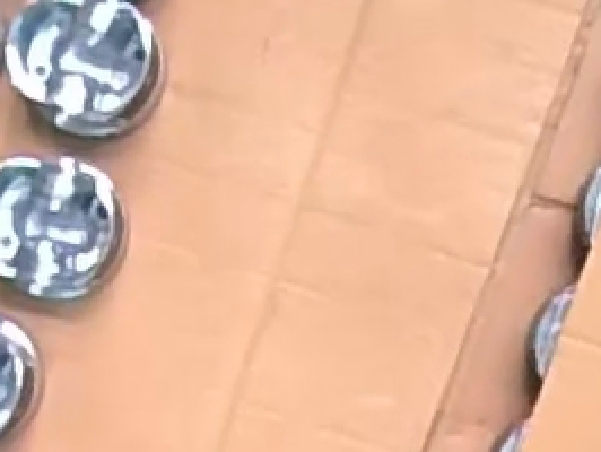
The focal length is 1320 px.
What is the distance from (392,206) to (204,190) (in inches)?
4.40

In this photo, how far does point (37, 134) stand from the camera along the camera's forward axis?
0.807 m

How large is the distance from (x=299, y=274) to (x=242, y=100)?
0.110 m

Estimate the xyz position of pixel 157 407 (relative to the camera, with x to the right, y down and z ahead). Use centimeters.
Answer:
(-8.6, 10.9, 78.5)

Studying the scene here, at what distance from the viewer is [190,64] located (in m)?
0.800

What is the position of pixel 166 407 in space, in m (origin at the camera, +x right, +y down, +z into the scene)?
(-0.080, 0.109, 0.785)

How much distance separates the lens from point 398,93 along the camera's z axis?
0.789 meters

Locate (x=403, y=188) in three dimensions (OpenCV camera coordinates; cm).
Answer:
(6.0, -2.2, 78.4)

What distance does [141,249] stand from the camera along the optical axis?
2.597 ft

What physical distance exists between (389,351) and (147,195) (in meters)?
0.172

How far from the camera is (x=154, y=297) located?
789mm

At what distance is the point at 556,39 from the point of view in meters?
0.776

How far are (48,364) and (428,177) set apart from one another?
25.1cm

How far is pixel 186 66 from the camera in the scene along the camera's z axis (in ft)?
2.625

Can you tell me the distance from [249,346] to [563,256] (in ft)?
0.676

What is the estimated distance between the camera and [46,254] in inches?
30.17

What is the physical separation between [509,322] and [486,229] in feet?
0.278

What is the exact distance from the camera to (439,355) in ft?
2.545
